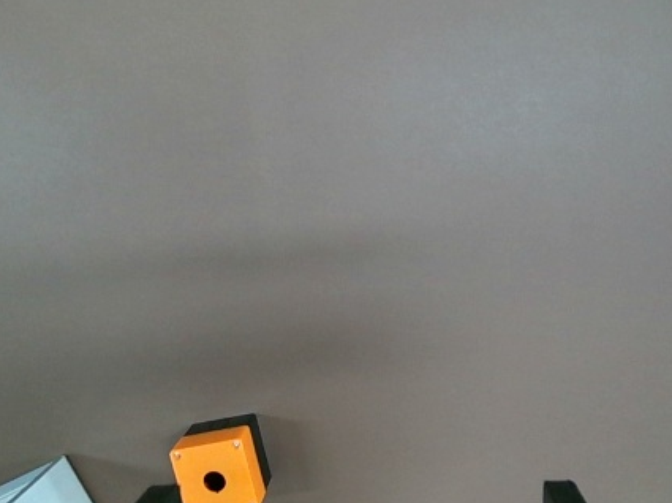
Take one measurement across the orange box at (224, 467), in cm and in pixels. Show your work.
Actual span ≈ 8.9 cm
Opposite edges: (175, 477), (265, 459)
Apparent span = √((265 − 175)² + (477 − 459)²) = 92 px
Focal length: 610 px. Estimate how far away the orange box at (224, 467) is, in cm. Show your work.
Distance = focal length × actual span / apparent span = 610 × 8.9 / 92 = 59.0 cm
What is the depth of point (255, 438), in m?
0.640
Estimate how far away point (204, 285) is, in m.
0.628
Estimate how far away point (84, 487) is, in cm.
66.8
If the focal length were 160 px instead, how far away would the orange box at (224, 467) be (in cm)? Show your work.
Distance = focal length × actual span / apparent span = 160 × 8.9 / 92 = 15.5 cm
